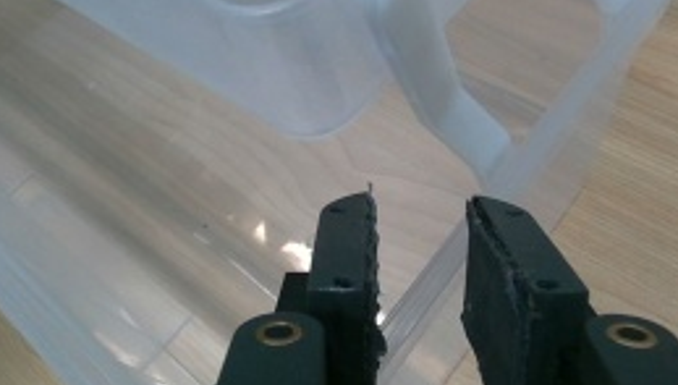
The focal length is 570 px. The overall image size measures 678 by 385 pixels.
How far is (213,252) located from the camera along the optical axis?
0.781ft

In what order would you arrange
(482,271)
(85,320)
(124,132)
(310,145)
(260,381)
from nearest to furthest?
(260,381) < (482,271) < (85,320) < (310,145) < (124,132)

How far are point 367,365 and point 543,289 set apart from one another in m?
0.026

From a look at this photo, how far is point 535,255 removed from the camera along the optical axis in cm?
8.0

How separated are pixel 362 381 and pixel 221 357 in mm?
148

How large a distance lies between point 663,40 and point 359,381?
246 mm

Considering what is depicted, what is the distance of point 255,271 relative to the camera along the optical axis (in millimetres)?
230

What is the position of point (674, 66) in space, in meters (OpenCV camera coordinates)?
(0.148, -0.056, 0.243)

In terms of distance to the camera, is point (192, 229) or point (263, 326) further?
point (192, 229)

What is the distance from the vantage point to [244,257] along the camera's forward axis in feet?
0.769

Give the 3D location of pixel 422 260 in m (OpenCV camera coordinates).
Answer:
(0.032, 0.026, 0.217)

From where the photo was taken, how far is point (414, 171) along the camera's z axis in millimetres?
240

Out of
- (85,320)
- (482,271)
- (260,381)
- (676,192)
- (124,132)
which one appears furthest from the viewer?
(124,132)

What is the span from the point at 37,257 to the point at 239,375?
226mm

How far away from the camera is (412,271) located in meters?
0.216

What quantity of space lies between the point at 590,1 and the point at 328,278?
0.256 meters

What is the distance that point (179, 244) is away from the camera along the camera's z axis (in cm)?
24.4

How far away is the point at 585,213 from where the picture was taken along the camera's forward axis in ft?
0.706

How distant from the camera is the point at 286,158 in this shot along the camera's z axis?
0.845 ft

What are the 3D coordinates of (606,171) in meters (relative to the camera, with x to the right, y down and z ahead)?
(0.107, -0.008, 0.223)

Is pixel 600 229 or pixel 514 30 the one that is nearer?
pixel 600 229

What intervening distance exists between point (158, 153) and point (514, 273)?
226 millimetres
